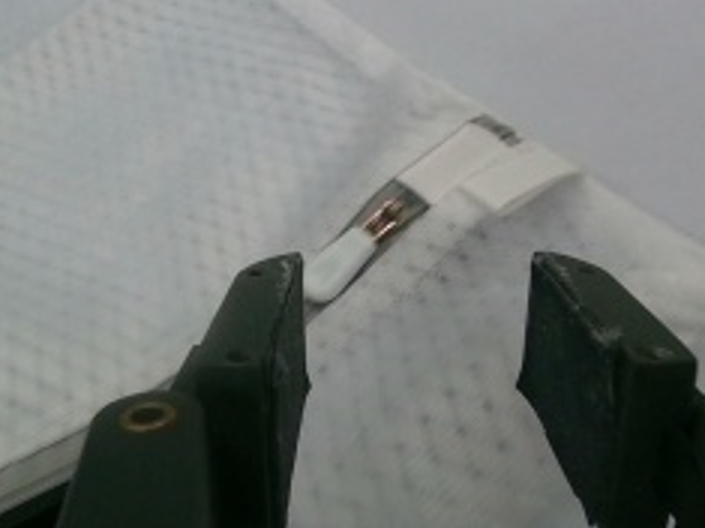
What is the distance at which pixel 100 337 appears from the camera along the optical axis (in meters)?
0.166

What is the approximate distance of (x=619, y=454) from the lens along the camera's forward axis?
0.073 m

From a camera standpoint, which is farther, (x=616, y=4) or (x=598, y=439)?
(x=616, y=4)

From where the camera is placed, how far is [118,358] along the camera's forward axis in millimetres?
162

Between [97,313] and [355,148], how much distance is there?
8.0cm

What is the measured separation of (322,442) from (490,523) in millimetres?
35

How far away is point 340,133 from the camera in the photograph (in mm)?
182

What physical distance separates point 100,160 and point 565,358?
0.154 meters

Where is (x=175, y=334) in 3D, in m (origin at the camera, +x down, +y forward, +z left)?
(0.018, 0.163, 0.044)

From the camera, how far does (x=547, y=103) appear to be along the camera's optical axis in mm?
178

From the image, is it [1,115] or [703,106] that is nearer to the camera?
[703,106]

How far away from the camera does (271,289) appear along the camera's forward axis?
95mm

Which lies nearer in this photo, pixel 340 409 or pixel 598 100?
pixel 340 409

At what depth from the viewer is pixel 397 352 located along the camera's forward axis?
0.132m

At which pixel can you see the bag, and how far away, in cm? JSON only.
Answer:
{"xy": [46, 229], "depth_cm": 18.6}

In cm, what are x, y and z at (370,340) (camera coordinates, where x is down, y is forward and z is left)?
(1.6, 13.5, -0.4)

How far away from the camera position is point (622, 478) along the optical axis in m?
0.073

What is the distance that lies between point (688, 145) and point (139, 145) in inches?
5.96
